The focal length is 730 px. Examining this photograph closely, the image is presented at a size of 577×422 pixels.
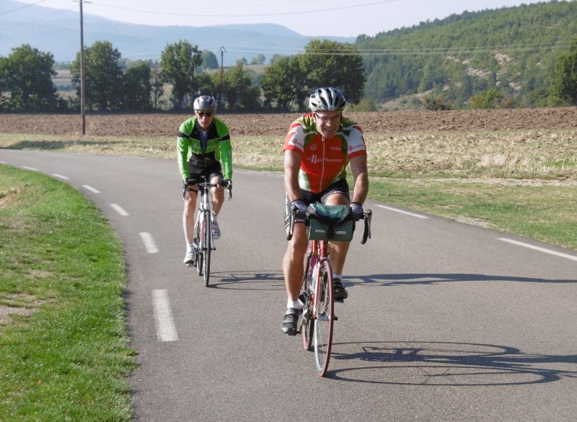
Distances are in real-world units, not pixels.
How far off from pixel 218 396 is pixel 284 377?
21.6 inches

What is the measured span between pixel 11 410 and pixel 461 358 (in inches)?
120

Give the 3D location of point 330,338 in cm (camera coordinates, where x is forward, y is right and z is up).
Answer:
(482, 28, -84)

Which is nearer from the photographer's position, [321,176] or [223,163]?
[321,176]

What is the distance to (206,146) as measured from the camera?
27.7ft

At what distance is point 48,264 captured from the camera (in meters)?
8.70

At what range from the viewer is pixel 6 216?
12461 millimetres

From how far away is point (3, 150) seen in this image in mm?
37469

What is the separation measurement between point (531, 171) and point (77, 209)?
1264 centimetres

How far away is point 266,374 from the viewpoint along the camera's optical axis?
16.5 ft

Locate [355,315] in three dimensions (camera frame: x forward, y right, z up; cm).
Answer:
(657, 60, -94)

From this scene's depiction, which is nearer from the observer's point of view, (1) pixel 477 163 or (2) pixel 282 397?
(2) pixel 282 397

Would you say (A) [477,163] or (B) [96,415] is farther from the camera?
(A) [477,163]

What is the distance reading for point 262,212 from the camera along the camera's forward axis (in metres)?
13.2

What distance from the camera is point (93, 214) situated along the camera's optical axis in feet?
42.9

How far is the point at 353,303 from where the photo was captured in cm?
697

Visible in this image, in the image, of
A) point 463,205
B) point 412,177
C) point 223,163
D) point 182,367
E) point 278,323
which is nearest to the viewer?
point 182,367

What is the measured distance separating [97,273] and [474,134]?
32153 mm

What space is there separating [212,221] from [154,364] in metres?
3.37

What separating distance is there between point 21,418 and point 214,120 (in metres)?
4.88

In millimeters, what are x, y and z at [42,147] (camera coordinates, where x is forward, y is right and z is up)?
(40781, -13695, 3560)

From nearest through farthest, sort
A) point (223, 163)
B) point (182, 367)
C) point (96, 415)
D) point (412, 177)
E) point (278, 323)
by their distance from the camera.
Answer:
point (96, 415), point (182, 367), point (278, 323), point (223, 163), point (412, 177)

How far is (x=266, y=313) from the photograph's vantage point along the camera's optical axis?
6.66 metres
